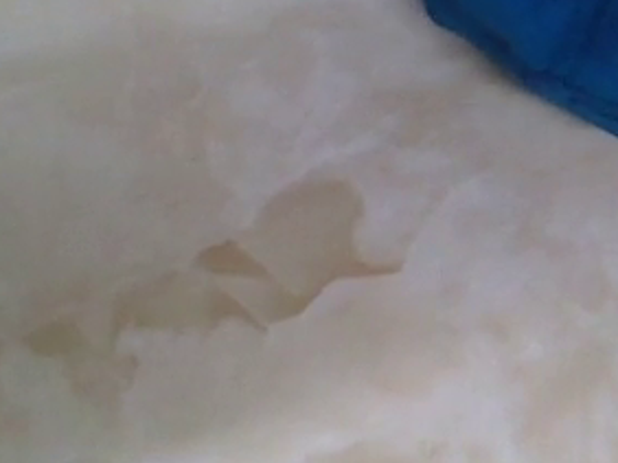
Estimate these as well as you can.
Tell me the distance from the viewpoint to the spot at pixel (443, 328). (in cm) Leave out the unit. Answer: 19.9
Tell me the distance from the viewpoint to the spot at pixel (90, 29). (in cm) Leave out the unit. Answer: 18.5
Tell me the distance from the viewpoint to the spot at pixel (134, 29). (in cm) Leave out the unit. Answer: 18.8
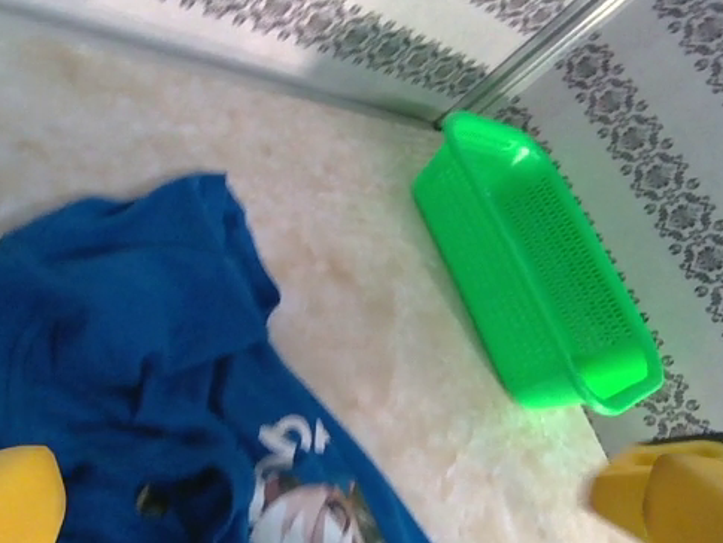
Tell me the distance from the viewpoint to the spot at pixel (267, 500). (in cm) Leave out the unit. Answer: 34.3
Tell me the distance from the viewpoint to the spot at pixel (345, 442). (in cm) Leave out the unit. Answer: 44.4
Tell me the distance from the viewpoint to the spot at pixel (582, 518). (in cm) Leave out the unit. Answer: 62.7
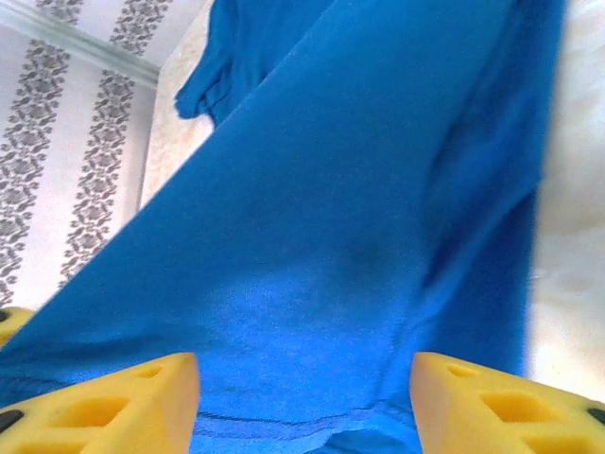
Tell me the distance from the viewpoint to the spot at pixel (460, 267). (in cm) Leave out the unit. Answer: 19.6
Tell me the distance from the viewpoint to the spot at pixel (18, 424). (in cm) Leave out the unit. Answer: 6.0
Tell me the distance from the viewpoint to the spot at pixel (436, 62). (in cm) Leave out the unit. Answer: 19.2
